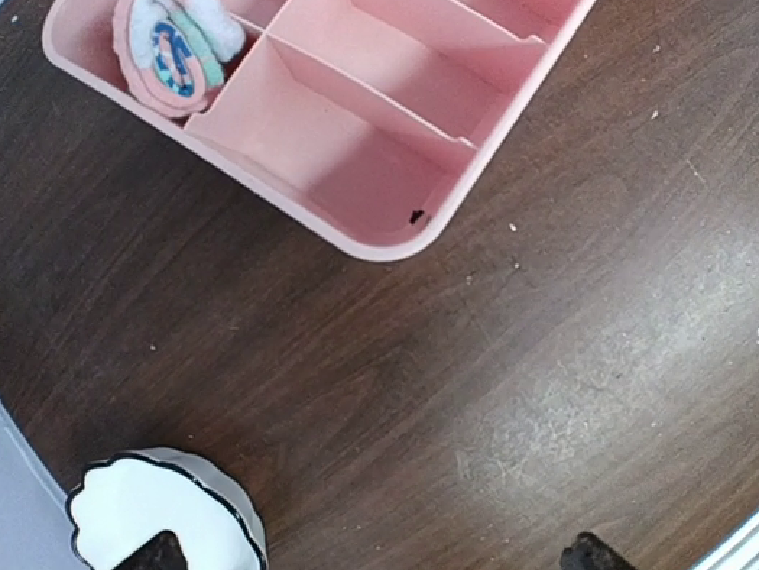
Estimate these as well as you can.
[request] To put the small white scalloped bowl at (133,495) dead centre, is aiming the camera a bit more to the left the correct fix?
[reply] yes
[request] If this photo were printed and then turned round through a full circle, which side would the small white scalloped bowl at (133,495) be on, left or right?
[reply] left
